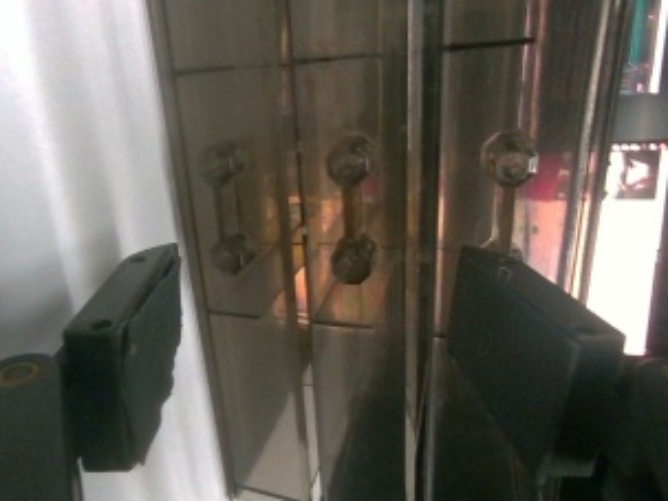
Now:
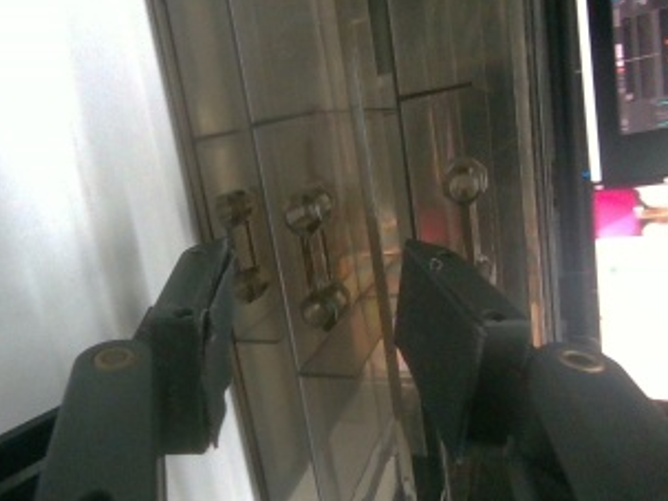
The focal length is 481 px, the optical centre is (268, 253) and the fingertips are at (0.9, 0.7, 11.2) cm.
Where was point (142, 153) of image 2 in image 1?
[114, 87]
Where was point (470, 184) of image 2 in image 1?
[521, 164]
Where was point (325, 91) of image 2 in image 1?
[376, 32]
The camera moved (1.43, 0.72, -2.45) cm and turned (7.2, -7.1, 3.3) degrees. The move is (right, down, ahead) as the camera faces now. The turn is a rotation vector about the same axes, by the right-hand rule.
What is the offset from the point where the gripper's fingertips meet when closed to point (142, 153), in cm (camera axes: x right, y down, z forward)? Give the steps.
Same point in image 1: (114, 87)
Lens distortion: small
Corrected for the turn = (114, 87) rotated by (-7.2, 7.1, -3.3) degrees = (174, 163)
Parallax in x = 174 - 142 = 32 px
Pixels from centre = 174 - 268 = -94 px
Depth = (focal length * move right - pixels from centre * move ahead) / parallax = (481 * 1.43 - (-94) * (-2.45)) / 32 = (687.83 - 230.3) / 32 = 457.53 / 32 = 14.3 cm
Right of the camera = (x - centre x) * depth / focal length = (142 - 268) * 14.3 / 481 = -3.7 cm
Down from the camera = (y - centre y) * depth / focal length = (153 - 253) * 14.3 / 481 = -3.0 cm
Offset = (right, down, depth) - fingertips = (-3.7, -3.0, 14.3) - (0.9, 0.7, 11.2) = (-4.6, -3.7, 3.1) cm
Between the fingers? no
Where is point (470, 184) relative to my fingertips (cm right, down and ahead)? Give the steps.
Same point in image 1: (521, 164)
Lens distortion: small
Corrected for the turn = (521, 164) rotated by (-7.2, 7.1, -3.3) degrees = (593, 204)
Parallax in x = 593 - 470 = 123 px
Pixels from centre = 593 - 268 = 325 px
Depth = (focal length * move right - pixels from centre * move ahead) / parallax = (481 * 1.43 - 325 * (-2.45)) / 123 = (687.83 - (-796.25)) / 123 = 1484.08 / 123 = 12.1 cm
Right of the camera = (x - centre x) * depth / focal length = (470 - 268) * 12.1 / 481 = 5.1 cm
Down from the camera = (y - centre y) * depth / focal length = (184 - 253) * 12.1 / 481 = -1.7 cm
Offset = (right, down, depth) - fingertips = (5.1, -1.7, 12.1) - (0.9, 0.7, 11.2) = (4.2, -2.4, 0.9) cm
Between the fingers? no
